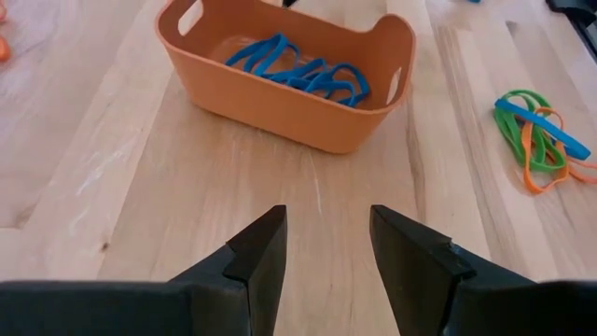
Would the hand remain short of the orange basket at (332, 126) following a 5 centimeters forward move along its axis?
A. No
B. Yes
B.
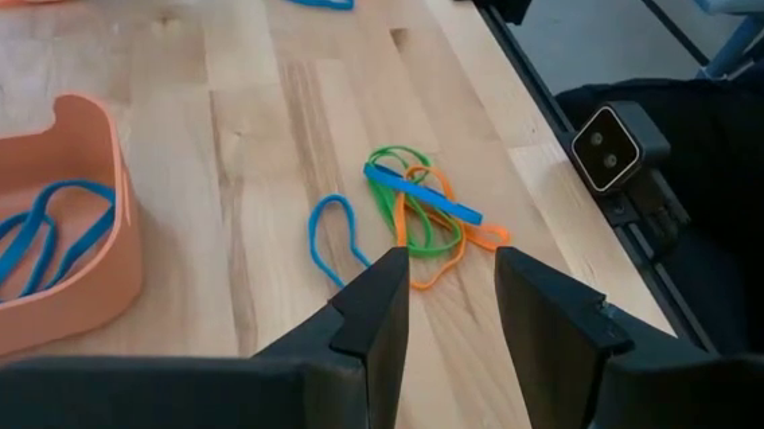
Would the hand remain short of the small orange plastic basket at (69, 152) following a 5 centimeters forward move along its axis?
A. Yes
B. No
A.
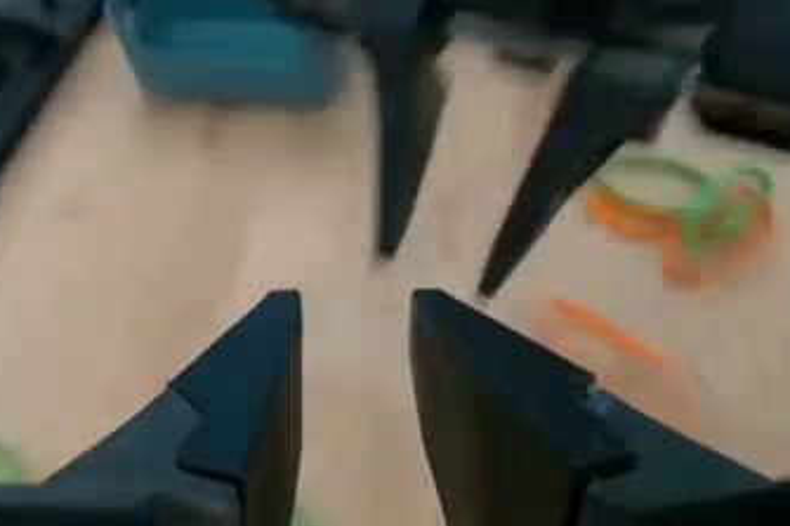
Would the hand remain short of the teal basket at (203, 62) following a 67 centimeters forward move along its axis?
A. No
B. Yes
A.
